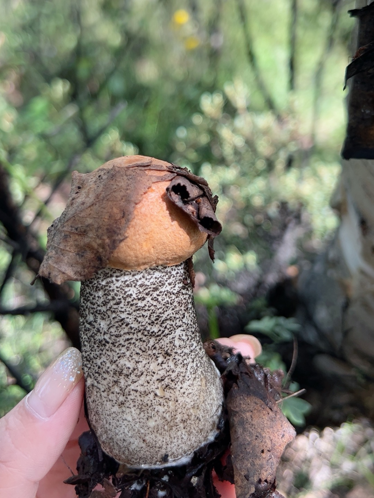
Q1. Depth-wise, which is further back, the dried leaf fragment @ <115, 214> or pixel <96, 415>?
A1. pixel <96, 415>

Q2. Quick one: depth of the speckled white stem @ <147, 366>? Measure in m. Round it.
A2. 0.11 m

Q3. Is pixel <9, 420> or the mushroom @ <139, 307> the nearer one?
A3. the mushroom @ <139, 307>

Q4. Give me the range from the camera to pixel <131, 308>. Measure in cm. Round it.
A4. 11 cm

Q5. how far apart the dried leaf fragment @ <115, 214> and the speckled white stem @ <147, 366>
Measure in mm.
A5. 41 mm

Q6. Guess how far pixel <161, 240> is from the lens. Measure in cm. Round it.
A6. 10 cm

